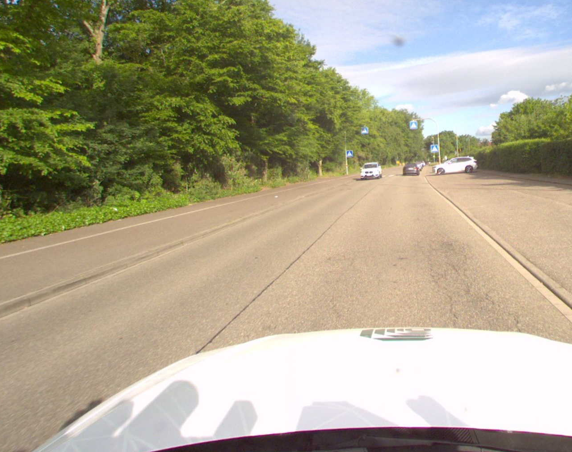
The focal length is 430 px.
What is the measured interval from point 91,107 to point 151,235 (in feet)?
24.9

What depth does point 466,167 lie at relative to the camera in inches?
1601

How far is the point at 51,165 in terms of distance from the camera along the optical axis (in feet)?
41.2

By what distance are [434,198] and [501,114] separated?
183 feet

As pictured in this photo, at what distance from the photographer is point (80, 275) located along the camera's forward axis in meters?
7.72

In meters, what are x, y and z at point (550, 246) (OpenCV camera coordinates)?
(4.19, 0.38, 6.24)

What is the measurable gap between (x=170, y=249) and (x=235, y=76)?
14.9 meters

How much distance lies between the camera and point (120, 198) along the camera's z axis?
1570 centimetres

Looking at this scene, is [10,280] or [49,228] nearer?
[10,280]

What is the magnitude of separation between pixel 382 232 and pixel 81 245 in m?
6.18

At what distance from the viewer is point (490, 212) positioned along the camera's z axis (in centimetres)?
1048

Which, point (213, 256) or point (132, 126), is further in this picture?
point (132, 126)

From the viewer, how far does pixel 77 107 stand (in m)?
16.1

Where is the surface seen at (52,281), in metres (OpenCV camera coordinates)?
(-3.17, 0.71, 7.34)

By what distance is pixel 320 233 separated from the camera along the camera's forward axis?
31.3 feet

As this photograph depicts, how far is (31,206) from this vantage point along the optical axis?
17.2m

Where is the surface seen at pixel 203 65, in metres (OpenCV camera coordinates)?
(-3.52, -7.08, 19.94)

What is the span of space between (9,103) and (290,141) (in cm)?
2265

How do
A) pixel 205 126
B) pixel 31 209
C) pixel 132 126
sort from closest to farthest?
1. pixel 31 209
2. pixel 132 126
3. pixel 205 126

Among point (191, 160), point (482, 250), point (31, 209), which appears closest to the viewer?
point (482, 250)

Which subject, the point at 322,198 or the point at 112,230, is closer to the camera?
the point at 112,230

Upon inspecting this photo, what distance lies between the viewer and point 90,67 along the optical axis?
22.0m

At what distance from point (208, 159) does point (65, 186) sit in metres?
9.73
